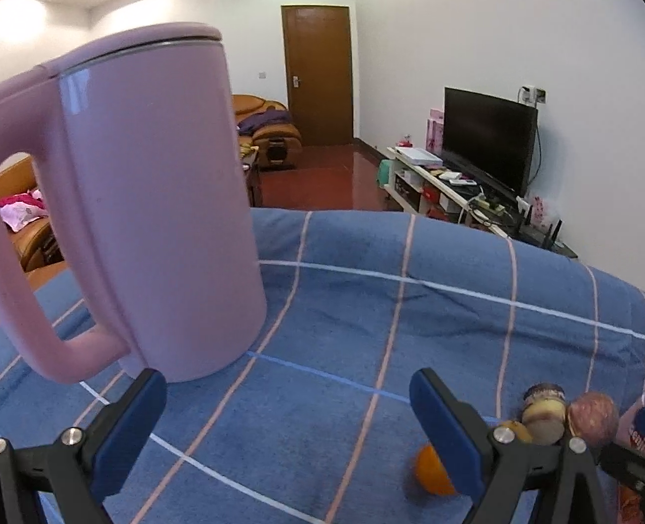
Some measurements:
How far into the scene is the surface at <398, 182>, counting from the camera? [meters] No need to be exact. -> About 2.2 meters
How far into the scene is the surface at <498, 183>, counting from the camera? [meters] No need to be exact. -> About 1.4 meters
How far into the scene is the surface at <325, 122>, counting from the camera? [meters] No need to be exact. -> About 3.9 meters
